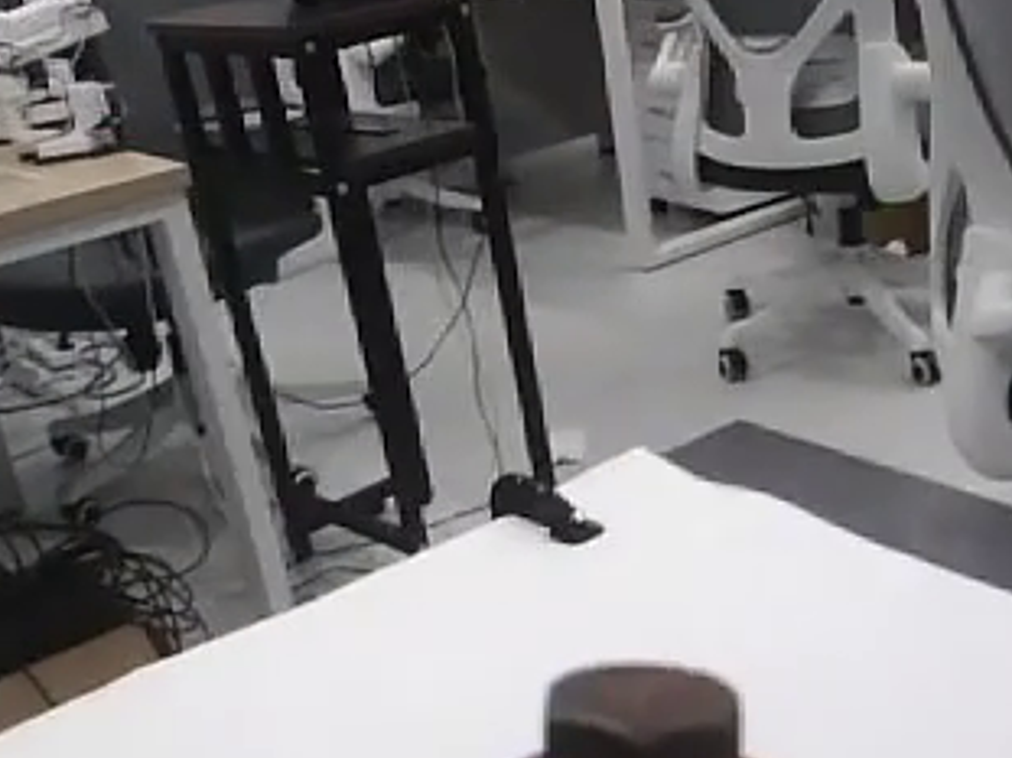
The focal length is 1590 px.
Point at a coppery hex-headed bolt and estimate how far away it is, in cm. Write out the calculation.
Pixel: (645, 736)
Edge pixels: (545, 741), (740, 741)
Size in pixels = 740 - 545 = 195 px
Actual size ≈ 1.4 cm
Distance from the camera = focal length * actual size / size in pixels = 1590 * 1.4 / 195 = 11.4 cm
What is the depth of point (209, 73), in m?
2.228
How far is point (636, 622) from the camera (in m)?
0.705
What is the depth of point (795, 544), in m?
0.756
